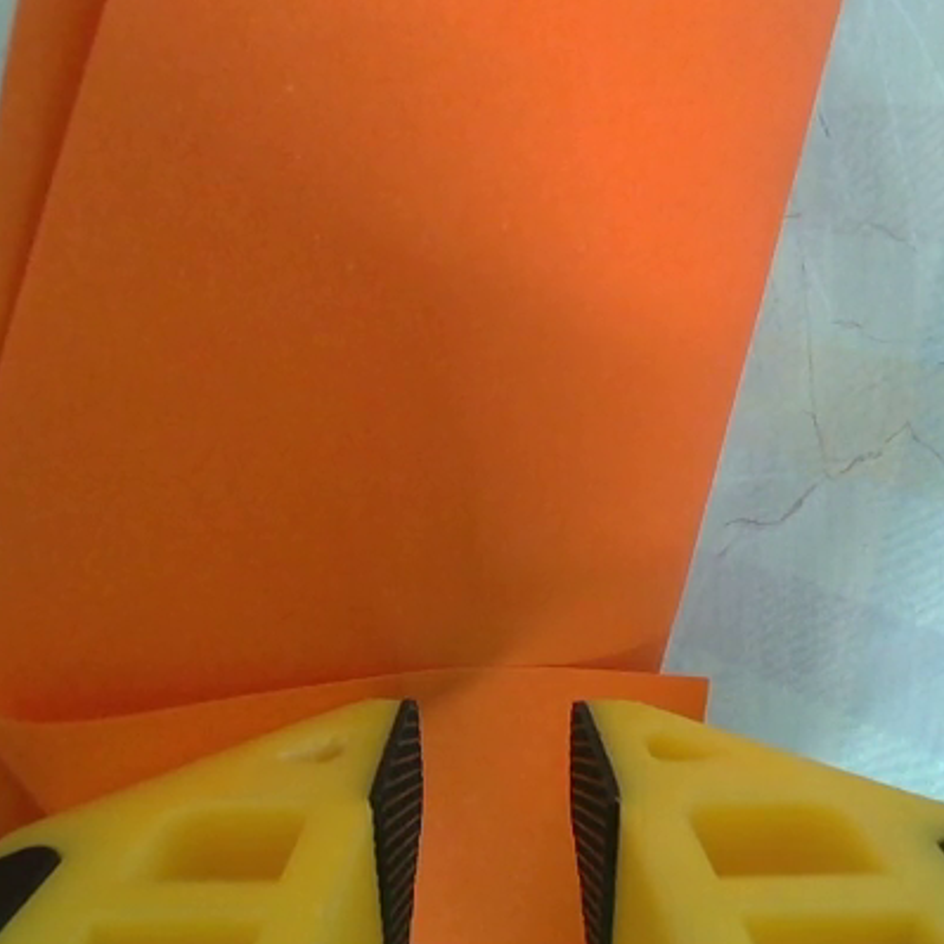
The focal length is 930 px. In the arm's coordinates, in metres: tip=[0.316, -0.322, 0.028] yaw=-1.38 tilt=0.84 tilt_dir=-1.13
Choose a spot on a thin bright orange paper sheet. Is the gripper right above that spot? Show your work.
Thin bright orange paper sheet: at (401, 126)
Where the gripper would land: (436, 715)
Error right in the image ≈ -0.003 m
Error up in the image ≈ 0.060 m
Image right, in the arm's axes = (cos(yaw), sin(yaw)) = (cos(-1.38), sin(-1.38)) = (0.190, -0.982)
Image up, in the arm's axes = (-sin(yaw), cos(yaw)) = (0.982, 0.190)
Move = error right × image right + error up × image up = -0.003 × (0.190, -0.982) + 0.060 × (0.982, 0.190) = (0.058, 0.014) m
Goal = tip + move = (0.316, -0.322) + (0.058, 0.014) = (0.374, -0.308) m
Length of the move = √(0.058² + 0.014²) = 0.060 m
Lined up (within 0.02 m)? 0.060 ≥ 0.02, so no
